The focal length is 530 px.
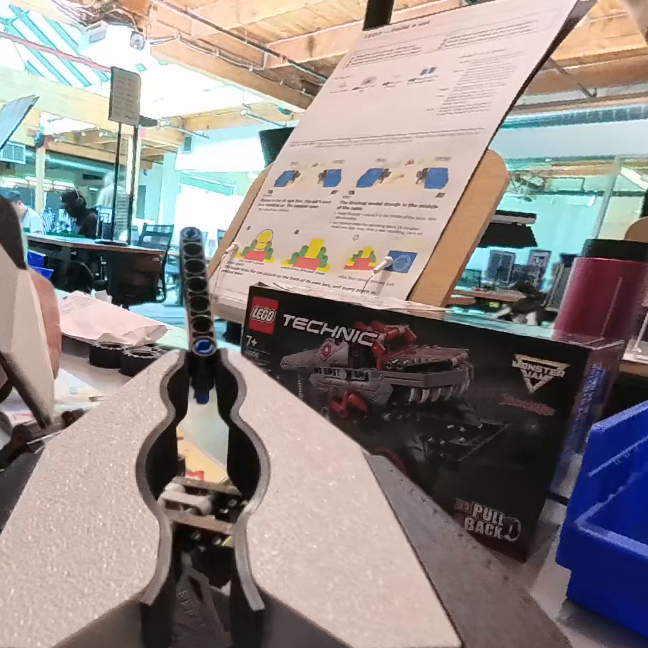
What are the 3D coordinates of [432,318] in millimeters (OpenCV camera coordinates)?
(67, 2, 390)

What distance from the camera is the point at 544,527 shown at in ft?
1.258

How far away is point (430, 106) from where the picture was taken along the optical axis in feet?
2.182

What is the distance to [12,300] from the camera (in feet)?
0.563

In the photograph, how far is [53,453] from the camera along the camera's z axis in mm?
83

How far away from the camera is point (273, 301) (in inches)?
18.25

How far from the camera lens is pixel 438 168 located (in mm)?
607

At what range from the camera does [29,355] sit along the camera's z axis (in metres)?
0.161

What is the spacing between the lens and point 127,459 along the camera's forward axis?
0.278 feet

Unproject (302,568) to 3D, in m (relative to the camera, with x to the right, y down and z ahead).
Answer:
(-0.003, 0.034, 0.070)

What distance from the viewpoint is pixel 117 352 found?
646 millimetres
